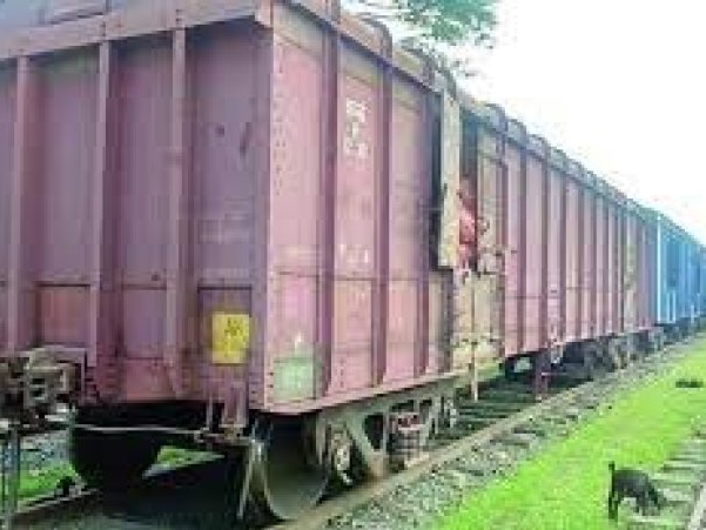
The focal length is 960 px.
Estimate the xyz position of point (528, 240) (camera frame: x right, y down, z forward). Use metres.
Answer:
(2.07, -0.29, 11.31)

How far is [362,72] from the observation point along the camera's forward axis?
6.66 metres

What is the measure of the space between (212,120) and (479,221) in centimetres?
402

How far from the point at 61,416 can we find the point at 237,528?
4.70ft

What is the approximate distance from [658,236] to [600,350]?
681 centimetres

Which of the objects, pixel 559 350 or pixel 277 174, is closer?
pixel 277 174

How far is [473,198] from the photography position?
9229mm

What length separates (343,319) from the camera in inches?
252

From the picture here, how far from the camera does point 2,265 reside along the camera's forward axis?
6734mm

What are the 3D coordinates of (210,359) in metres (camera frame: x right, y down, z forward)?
(-0.84, 0.55, 5.66)

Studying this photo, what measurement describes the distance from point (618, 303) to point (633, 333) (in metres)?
2.51

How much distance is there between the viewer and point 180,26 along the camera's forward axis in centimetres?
569

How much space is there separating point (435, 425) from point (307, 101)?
397 cm

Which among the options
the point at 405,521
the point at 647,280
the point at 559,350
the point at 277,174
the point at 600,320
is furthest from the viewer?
the point at 647,280

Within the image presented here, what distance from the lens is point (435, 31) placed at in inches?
852

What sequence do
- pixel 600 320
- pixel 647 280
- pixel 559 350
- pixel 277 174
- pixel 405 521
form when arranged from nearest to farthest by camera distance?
pixel 277 174 → pixel 405 521 → pixel 559 350 → pixel 600 320 → pixel 647 280

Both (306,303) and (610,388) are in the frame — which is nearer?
(306,303)

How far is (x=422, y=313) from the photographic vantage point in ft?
25.4

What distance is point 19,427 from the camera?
19.3 ft

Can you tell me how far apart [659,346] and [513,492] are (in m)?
18.3

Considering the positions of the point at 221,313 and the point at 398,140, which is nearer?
the point at 221,313

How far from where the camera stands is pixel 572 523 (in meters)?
6.65

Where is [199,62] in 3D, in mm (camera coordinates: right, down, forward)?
(-932, -1224, 5833)
